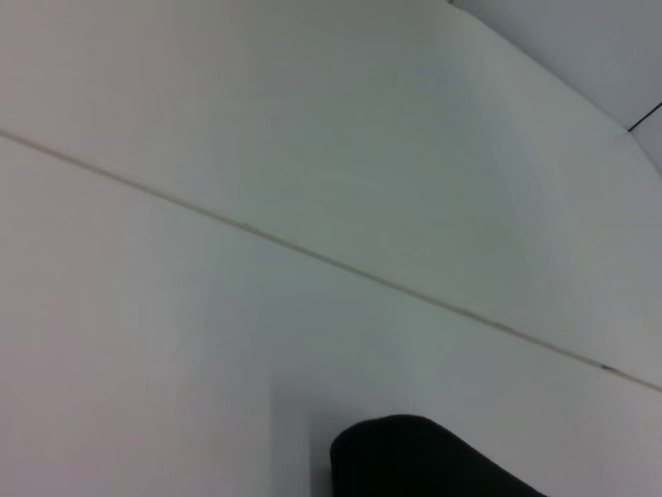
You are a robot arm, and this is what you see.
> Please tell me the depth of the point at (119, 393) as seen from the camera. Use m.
around 0.203 meters
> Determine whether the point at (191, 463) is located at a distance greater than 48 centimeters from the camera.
no
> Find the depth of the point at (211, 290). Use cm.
around 25.5 centimeters
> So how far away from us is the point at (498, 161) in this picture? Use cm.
around 55.6 centimeters
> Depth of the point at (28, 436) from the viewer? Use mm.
around 178 millimeters
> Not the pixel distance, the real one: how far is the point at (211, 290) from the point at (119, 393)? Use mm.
around 63 millimeters
